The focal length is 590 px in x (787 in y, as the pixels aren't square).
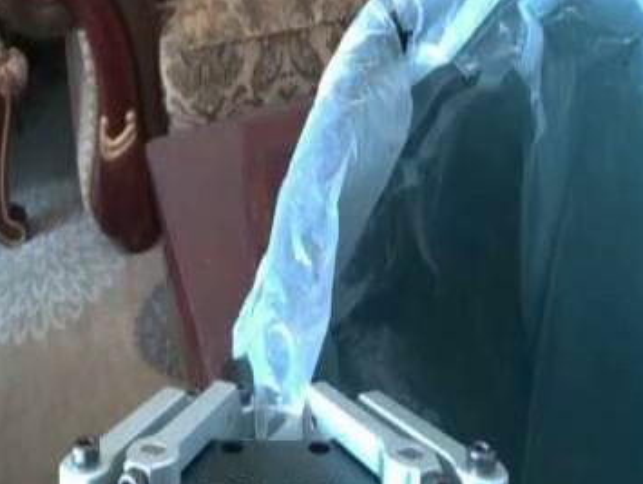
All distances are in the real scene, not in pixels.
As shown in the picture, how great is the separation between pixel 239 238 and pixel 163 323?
594mm

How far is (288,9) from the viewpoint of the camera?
124.6cm

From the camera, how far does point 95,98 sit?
119.5 cm

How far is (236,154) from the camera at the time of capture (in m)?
0.824

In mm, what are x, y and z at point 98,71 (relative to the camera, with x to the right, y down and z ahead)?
(-466, -266, 1159)

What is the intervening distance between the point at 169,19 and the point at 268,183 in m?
0.579

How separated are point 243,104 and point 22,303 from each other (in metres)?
0.602

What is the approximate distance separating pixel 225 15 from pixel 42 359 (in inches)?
26.35

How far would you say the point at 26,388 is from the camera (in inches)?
44.66

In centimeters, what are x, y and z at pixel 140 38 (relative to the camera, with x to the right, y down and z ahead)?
(-38.2, -32.0, 117.6)

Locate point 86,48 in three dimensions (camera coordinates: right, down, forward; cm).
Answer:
(-48.7, -30.0, 114.0)

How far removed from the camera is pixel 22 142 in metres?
1.514

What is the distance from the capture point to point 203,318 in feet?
2.119

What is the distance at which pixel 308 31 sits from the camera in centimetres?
125.4

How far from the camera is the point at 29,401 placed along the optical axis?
1.122 m

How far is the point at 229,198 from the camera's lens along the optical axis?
0.764 metres

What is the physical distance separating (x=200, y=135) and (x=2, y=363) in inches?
25.95

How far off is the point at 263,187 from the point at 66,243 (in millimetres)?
796
